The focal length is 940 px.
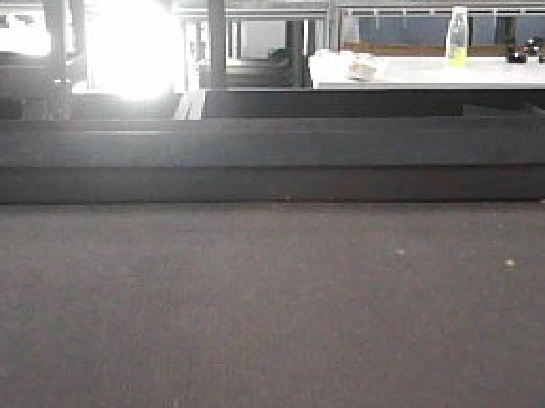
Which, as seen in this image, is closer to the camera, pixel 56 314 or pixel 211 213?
pixel 56 314

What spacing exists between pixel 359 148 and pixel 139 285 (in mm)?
342

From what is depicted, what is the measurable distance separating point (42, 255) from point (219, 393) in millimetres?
333

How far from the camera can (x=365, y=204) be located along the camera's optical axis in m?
0.996

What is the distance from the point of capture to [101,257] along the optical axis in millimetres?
825

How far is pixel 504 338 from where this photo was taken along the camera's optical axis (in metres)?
0.643

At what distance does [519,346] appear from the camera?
0.632m

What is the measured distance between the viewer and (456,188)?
1009mm

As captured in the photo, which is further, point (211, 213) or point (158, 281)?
point (211, 213)

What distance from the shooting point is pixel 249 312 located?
69.5cm

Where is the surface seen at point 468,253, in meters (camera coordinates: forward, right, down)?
(0.829, 0.172, 0.044)

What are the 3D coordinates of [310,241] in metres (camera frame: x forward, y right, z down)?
(0.864, 0.035, 0.035)

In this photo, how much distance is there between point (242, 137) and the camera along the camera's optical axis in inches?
39.14

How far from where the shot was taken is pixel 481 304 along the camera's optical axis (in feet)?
2.319

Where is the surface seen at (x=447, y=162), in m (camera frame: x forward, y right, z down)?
(1.003, 0.185, -0.044)

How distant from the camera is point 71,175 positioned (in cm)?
100.6

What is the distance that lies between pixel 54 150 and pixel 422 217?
1.286ft

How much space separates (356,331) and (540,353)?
124 mm

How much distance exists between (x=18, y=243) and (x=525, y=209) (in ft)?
1.649

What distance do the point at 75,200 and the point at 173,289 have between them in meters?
0.307
